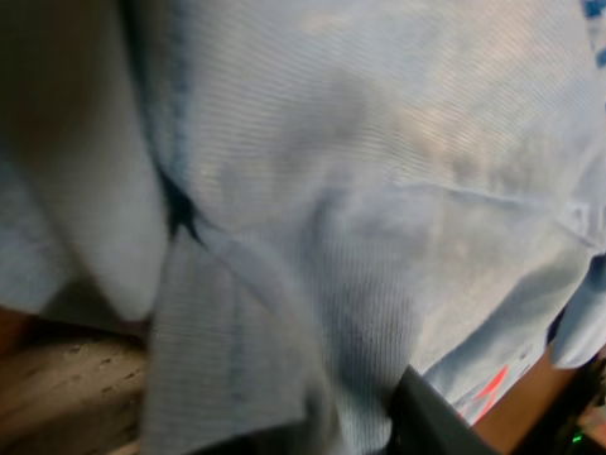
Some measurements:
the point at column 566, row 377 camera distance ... 0.425 metres
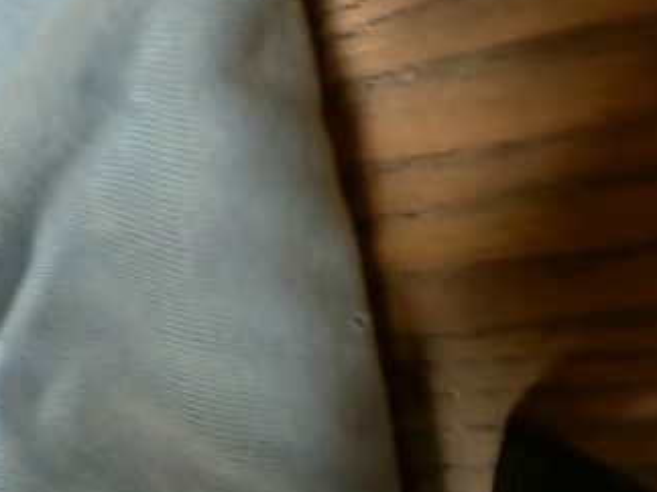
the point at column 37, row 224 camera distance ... 0.093 metres
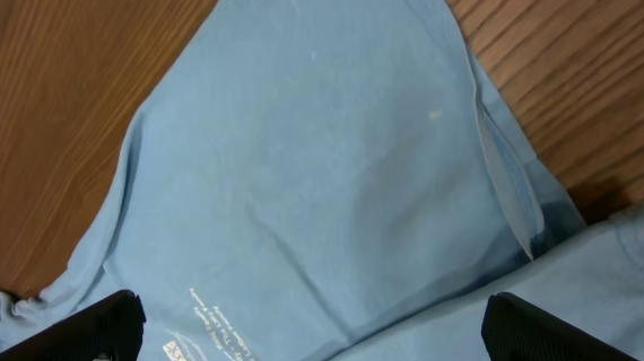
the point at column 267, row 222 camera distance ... 0.250 metres
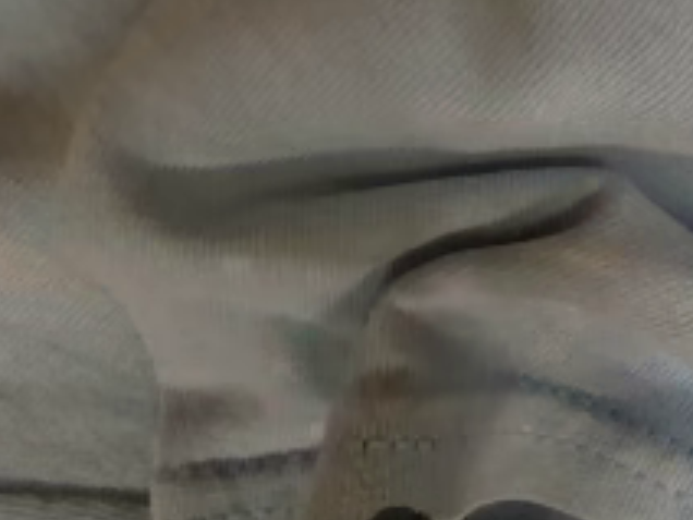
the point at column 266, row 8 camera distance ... 0.113 metres
